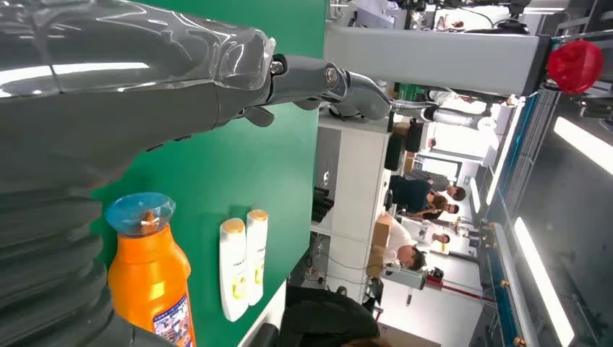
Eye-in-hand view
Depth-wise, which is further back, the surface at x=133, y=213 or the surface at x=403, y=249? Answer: the surface at x=403, y=249
